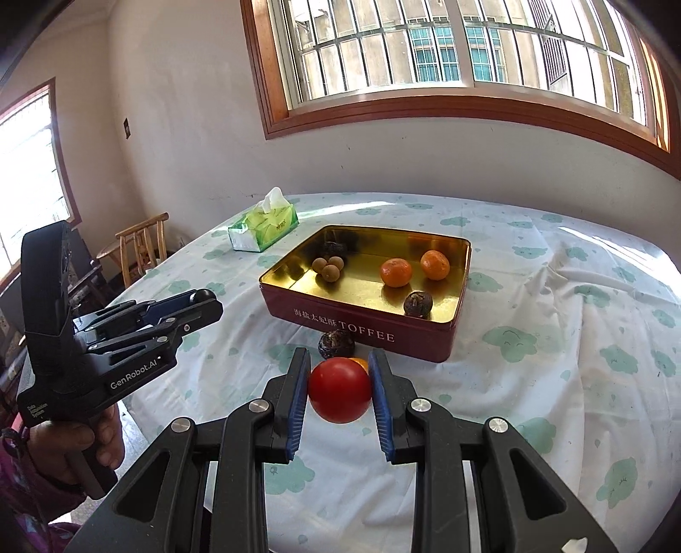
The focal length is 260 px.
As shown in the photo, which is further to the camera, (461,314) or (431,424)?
(461,314)

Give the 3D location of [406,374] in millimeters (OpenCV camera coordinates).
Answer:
(63, 80, 234)

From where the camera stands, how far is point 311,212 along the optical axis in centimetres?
66.0

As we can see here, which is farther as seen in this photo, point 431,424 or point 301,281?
point 301,281

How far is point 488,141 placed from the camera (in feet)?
1.807

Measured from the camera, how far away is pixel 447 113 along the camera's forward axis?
0.560 meters

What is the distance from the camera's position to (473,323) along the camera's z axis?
0.880 feet

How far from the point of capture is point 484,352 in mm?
233

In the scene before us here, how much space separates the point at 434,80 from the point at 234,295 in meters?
0.942

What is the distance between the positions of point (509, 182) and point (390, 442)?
0.775 m

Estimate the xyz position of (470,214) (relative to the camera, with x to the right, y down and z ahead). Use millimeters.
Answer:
(291, -167, 516)

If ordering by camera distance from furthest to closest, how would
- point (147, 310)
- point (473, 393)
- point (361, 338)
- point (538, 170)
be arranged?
point (538, 170) → point (361, 338) → point (473, 393) → point (147, 310)

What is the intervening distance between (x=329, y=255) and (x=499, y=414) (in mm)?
328

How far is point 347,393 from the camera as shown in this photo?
0.100 meters

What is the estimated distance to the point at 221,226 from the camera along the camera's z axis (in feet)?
2.348

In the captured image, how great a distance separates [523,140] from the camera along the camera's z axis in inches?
19.31

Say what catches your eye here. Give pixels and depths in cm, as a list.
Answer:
- round red fruit (339, 391): 9.9 cm

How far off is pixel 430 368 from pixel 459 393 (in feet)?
0.131
